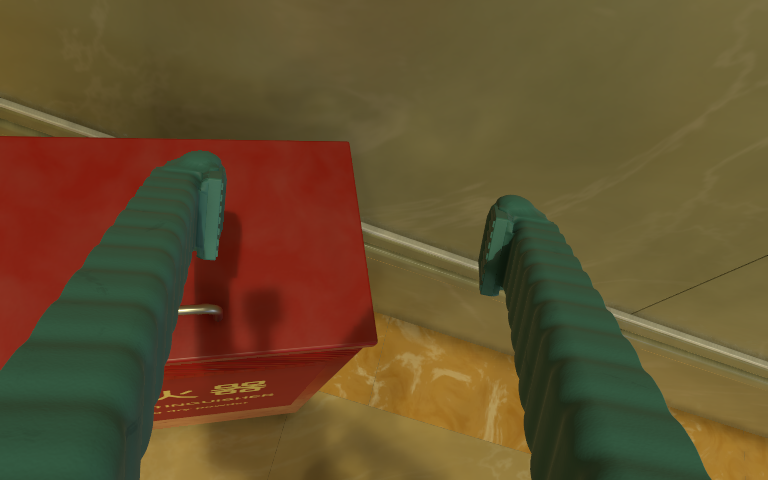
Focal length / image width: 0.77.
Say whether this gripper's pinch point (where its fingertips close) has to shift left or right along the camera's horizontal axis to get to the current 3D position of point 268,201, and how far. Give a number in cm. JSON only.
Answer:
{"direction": "left", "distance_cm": 9.0}

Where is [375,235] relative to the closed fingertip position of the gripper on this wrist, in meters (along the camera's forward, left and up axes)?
(0.529, -0.002, -0.003)

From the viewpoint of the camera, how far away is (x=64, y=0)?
0.569m

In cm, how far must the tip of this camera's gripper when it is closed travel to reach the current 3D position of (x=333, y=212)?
25.0

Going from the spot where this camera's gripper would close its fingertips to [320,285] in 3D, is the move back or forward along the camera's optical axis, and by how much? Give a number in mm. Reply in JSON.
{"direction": "forward", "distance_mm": 216}

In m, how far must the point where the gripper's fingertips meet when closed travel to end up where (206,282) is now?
0.237

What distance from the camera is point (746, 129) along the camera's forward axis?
0.511 m

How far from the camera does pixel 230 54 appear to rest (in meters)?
0.581

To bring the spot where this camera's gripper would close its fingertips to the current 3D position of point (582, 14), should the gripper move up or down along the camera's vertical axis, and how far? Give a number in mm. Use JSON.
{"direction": "up", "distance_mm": 161}

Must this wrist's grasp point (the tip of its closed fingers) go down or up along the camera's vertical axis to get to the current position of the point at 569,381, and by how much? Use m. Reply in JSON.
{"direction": "down", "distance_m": 0.040}

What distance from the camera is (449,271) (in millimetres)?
874

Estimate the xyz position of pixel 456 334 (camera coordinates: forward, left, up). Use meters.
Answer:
(1.108, -0.136, -0.177)

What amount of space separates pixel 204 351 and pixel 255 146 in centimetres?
19.6

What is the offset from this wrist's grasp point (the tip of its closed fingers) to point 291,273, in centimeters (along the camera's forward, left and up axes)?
(21.3, 6.6, -3.9)

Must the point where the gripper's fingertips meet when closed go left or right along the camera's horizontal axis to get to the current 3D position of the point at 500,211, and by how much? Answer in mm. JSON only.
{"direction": "right", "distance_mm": 70}

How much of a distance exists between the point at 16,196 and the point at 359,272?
0.288m

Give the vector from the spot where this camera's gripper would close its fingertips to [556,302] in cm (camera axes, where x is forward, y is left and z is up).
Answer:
(-13.1, -6.4, -2.8)

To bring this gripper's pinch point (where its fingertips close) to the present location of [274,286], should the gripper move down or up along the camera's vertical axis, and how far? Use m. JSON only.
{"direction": "down", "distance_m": 0.050}

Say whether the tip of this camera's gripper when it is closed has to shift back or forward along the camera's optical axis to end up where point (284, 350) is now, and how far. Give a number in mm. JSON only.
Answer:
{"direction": "forward", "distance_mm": 186}

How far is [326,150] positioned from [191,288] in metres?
0.184
